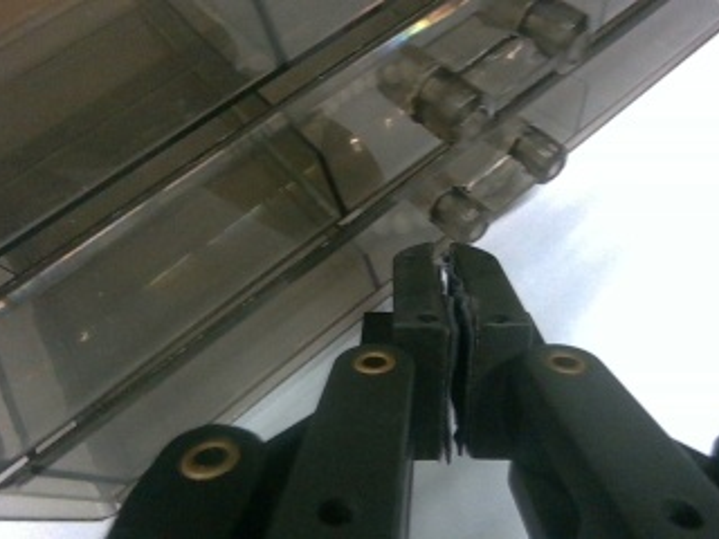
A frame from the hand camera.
**Can I get the width of the small round knob at (461, 212) (inches)? Reply in plain English.**
The width across the small round knob at (461, 212) works out to 0.5 inches.

